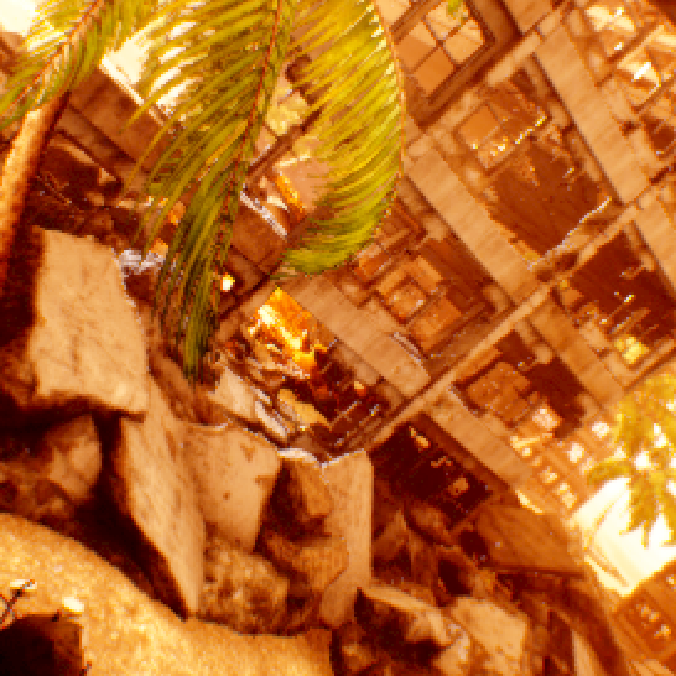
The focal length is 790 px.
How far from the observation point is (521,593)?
920 inches

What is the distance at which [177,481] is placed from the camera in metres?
11.9

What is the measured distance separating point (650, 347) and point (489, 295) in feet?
19.0

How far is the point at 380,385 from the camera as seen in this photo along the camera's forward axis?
16825 millimetres

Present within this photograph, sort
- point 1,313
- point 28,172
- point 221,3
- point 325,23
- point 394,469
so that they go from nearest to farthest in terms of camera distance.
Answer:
point 221,3 → point 325,23 → point 28,172 → point 1,313 → point 394,469

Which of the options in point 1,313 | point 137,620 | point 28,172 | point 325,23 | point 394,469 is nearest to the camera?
point 325,23

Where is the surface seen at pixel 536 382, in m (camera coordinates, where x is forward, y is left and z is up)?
(22.48, -5.39, -1.10)

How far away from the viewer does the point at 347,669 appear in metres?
13.5

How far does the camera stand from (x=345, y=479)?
51.7 ft

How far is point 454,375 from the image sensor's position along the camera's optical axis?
1731 centimetres

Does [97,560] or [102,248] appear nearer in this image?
[97,560]

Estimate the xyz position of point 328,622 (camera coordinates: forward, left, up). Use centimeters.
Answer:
(1429, 23, -480)

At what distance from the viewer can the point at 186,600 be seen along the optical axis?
10.7 m

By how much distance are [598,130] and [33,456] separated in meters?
11.5

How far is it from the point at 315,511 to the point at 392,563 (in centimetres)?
356

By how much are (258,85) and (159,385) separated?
28.7 ft

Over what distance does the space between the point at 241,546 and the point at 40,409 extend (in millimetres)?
4550

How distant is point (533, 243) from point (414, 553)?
11.7m

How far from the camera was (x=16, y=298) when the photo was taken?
1025cm

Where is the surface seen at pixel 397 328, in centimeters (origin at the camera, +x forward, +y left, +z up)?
(1607, -115, 28)

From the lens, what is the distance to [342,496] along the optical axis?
51.1ft

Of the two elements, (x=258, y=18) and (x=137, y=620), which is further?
(x=137, y=620)

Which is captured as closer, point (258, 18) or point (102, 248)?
point (258, 18)
